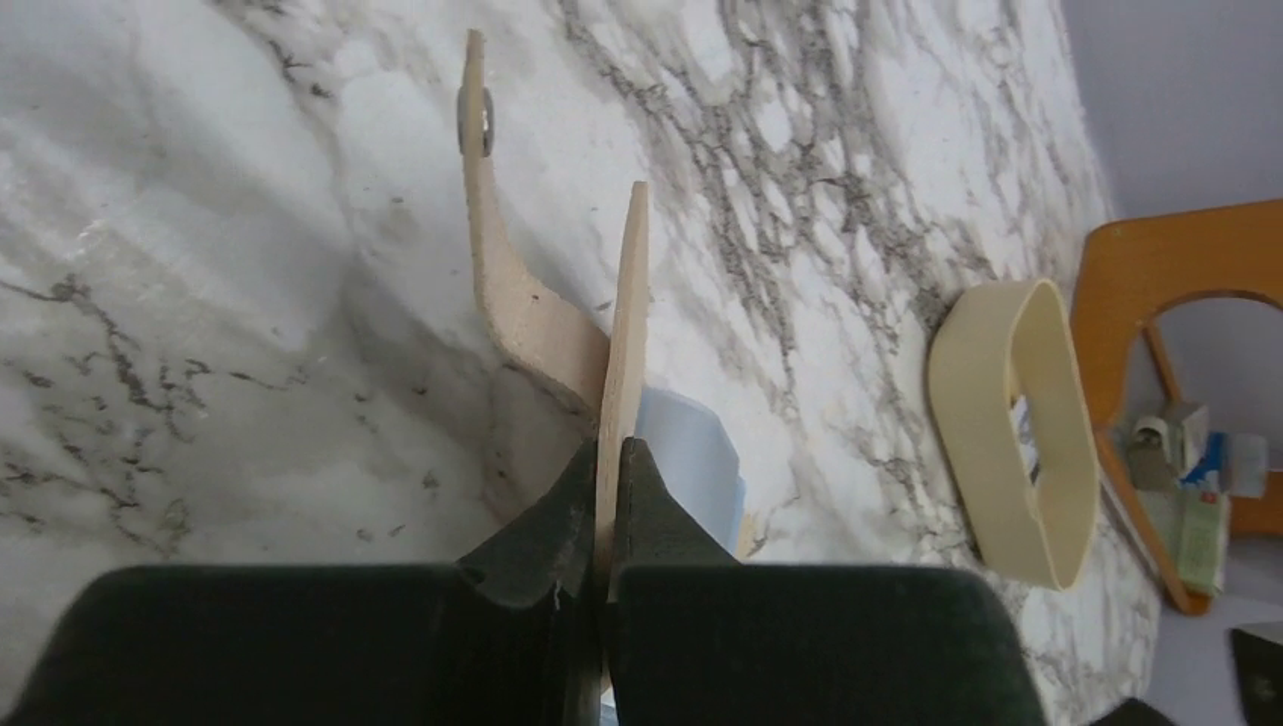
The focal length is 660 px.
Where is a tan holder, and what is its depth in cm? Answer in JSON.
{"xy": [1003, 359], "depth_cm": 31.6}
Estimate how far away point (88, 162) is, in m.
0.125
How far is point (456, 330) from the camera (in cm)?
17.5
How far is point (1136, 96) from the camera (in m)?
0.544
